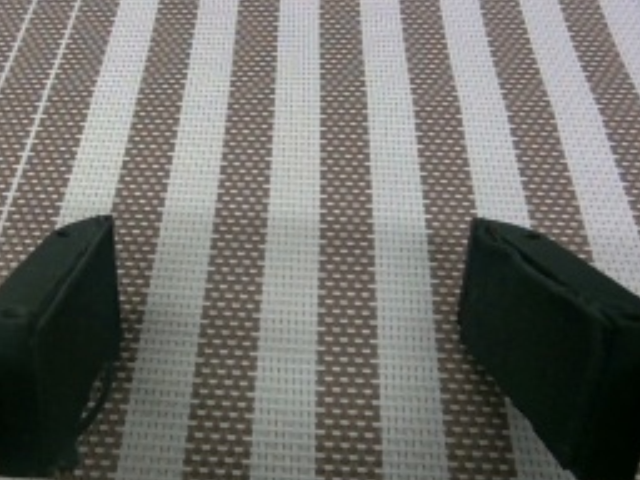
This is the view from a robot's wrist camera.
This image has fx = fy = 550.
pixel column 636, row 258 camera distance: 12.3 centimeters
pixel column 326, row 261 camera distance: 11.5 centimeters
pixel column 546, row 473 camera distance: 10.0 centimeters
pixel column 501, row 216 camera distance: 12.5 centimeters
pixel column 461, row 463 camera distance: 9.9 centimeters
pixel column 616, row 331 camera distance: 6.6 centimeters
